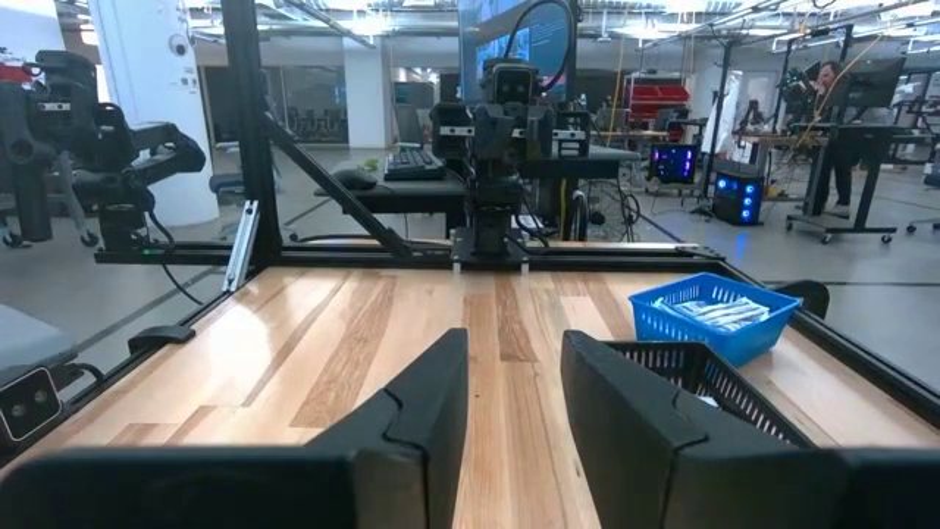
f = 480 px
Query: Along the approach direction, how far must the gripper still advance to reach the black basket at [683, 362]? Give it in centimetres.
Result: 26.6 cm
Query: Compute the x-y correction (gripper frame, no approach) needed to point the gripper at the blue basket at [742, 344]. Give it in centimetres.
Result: 24.4 cm right; 17.0 cm down
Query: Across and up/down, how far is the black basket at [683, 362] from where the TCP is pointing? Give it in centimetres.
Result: 17.5 cm right; 16.9 cm down
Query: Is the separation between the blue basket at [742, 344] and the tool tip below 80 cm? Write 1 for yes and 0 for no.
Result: 1
